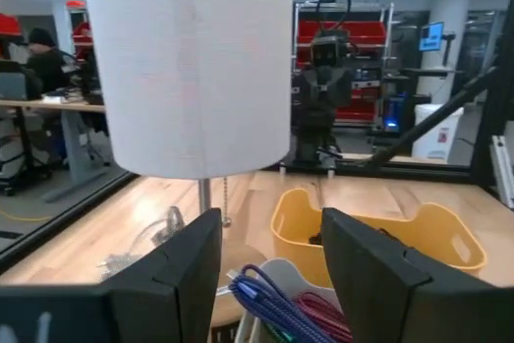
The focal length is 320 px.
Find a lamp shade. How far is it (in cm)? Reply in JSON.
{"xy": [194, 43], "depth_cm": 19.9}
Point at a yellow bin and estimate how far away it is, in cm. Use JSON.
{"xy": [435, 233], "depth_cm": 38.7}
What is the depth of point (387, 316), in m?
0.068
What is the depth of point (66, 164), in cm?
309.1
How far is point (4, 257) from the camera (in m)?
0.397
